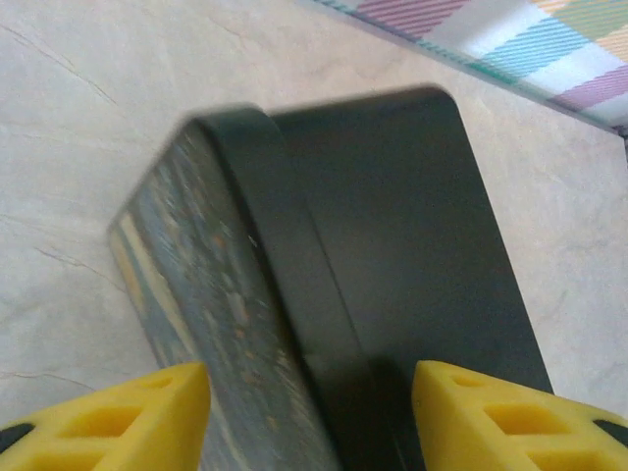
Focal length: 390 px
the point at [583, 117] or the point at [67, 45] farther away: point at [583, 117]
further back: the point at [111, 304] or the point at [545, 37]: point at [545, 37]
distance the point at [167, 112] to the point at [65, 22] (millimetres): 73
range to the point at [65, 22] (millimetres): 224
